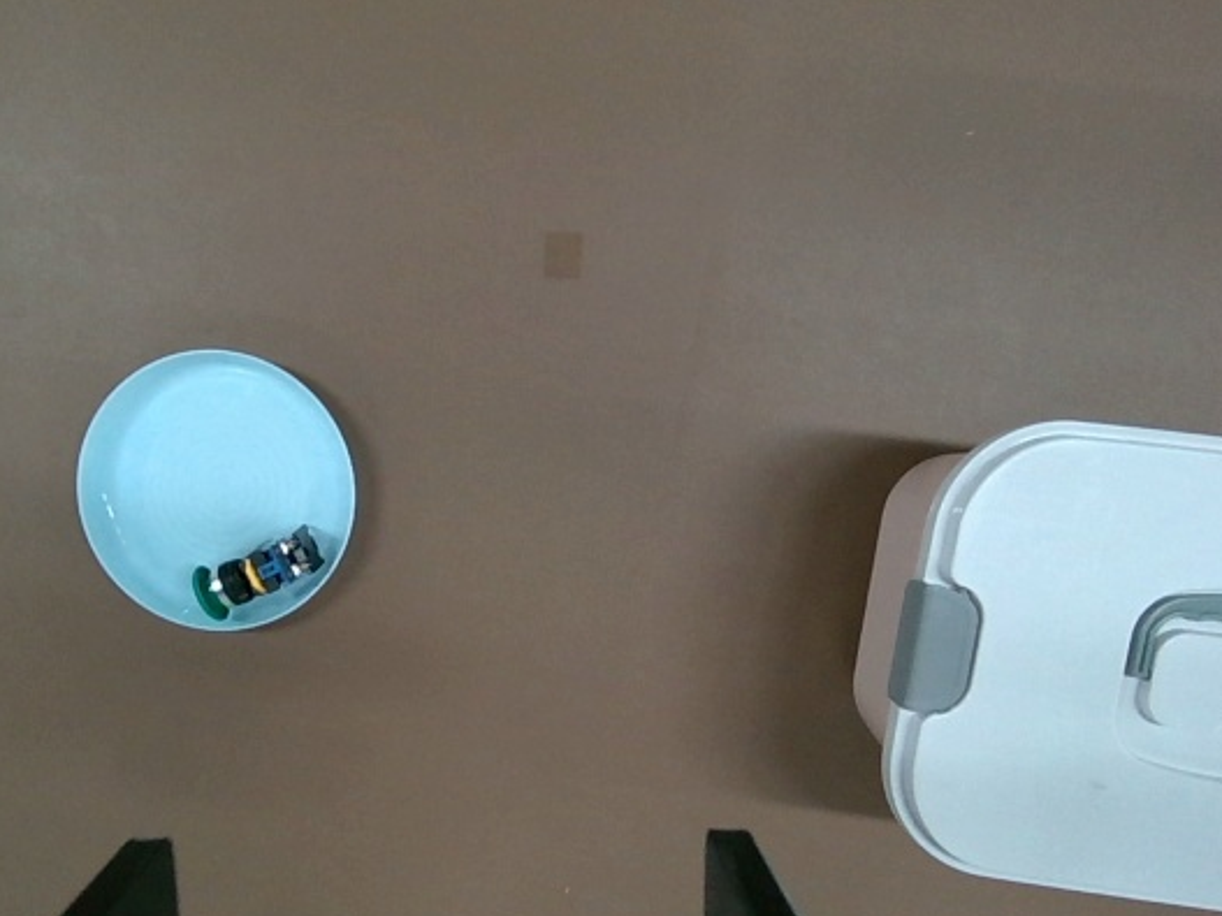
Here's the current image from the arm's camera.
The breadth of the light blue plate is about 186 millimeters.
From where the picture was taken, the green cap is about 572 millimeters away.
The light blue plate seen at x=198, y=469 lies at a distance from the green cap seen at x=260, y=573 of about 89 millimeters.
